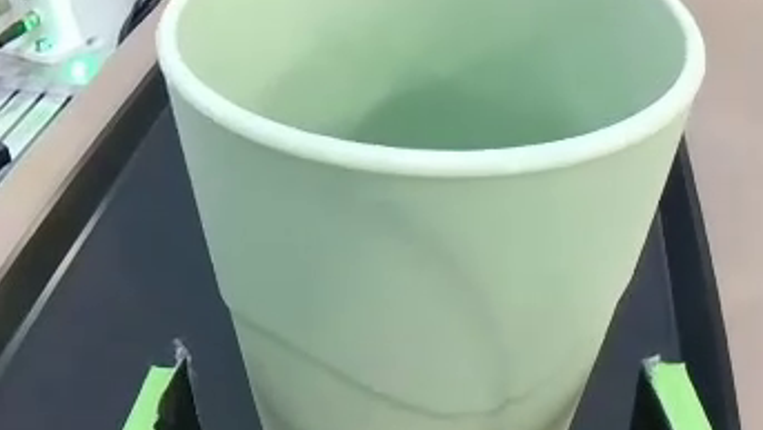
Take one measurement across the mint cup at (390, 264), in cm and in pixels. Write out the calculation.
Real span ≈ 7.0 cm
Edge pixels: (231, 304), (656, 198)
Span in pixels = √((656 − 231)² + (304 − 198)²) = 438 px
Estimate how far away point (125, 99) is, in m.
0.379
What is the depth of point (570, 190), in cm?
9.8
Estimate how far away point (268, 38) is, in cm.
15.7
